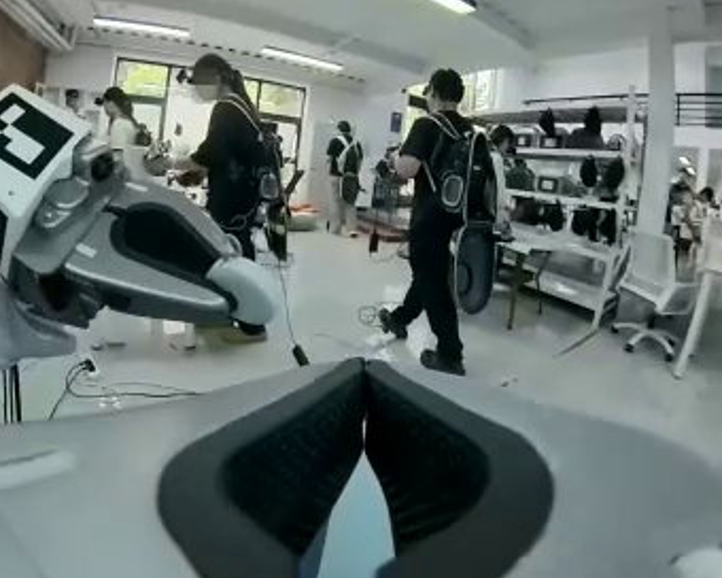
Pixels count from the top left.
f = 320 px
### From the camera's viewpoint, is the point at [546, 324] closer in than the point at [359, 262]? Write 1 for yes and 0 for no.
1

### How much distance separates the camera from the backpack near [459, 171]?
~4.3 feet

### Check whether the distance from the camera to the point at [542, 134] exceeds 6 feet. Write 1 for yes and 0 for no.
1

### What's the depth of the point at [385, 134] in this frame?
~14.5 feet

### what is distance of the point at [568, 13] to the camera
~6.0 feet

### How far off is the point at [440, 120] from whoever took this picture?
~4.4 feet

